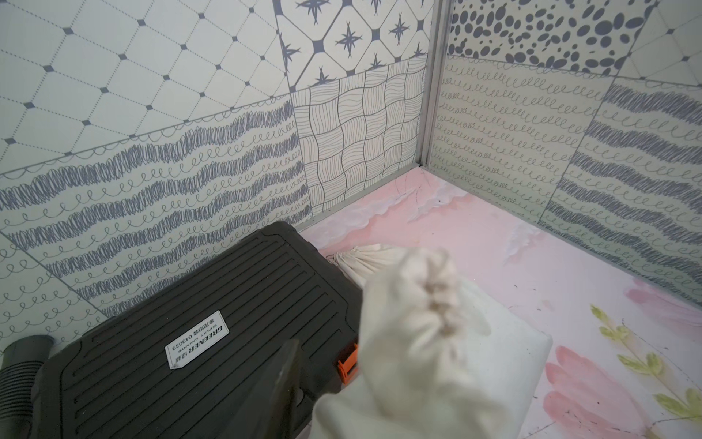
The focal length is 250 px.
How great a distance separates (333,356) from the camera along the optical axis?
289mm

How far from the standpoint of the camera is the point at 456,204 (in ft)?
1.936

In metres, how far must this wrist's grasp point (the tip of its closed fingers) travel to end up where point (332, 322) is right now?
0.238

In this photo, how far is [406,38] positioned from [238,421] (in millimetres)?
651

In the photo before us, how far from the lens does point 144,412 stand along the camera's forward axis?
260mm

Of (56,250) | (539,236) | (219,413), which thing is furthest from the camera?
(539,236)

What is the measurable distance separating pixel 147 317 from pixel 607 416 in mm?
597

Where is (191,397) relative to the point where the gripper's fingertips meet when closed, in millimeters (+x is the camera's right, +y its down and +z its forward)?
(-169, 138, 173)

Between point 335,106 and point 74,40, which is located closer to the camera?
point 74,40

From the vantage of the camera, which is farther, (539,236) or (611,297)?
(539,236)

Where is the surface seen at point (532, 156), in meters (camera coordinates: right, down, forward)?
(0.408, -0.117, 0.539)

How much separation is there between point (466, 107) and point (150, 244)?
2.362 ft

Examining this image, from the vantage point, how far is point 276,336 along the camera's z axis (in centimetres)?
31.2

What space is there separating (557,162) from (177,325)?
2.371 ft

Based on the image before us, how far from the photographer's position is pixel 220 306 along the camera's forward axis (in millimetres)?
347

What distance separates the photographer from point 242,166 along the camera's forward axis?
17.49 inches

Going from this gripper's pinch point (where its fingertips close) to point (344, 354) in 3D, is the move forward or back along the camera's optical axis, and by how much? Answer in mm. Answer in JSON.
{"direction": "forward", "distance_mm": 204}

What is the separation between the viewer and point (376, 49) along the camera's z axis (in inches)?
19.95

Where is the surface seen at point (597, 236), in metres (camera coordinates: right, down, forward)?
(0.514, 0.043, 0.503)

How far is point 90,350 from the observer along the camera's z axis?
31.4cm

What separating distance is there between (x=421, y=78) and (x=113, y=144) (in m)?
0.631

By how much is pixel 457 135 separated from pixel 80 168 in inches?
29.30

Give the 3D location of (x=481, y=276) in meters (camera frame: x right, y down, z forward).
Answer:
(0.244, 0.105, 0.444)

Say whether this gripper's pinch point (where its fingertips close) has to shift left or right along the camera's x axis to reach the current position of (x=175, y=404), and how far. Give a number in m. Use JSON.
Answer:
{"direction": "left", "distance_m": 0.184}

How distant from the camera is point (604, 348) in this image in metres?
0.346

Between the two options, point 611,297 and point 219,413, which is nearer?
point 219,413

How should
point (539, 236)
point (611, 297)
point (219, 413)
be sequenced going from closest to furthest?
1. point (219, 413)
2. point (611, 297)
3. point (539, 236)
